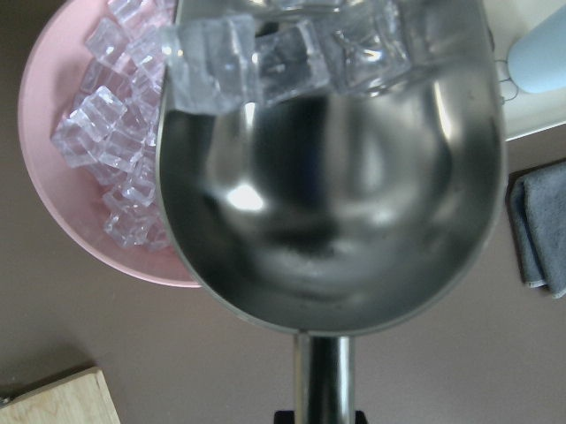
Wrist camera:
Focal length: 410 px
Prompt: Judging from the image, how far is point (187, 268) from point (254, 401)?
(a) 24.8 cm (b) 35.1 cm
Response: (a)

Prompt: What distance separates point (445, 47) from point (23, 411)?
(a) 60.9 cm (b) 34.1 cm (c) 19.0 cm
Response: (b)

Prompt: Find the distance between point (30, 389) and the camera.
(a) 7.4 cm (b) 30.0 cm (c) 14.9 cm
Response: (b)

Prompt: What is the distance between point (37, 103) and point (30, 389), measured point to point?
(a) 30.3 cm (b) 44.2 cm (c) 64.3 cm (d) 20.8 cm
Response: (d)

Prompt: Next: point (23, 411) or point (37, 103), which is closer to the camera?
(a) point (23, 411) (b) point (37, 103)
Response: (b)

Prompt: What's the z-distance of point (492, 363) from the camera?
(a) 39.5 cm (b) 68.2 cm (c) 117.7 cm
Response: (a)

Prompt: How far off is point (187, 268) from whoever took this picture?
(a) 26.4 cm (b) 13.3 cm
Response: (b)

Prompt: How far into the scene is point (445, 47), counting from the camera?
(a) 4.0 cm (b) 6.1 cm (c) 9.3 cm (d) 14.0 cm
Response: (d)

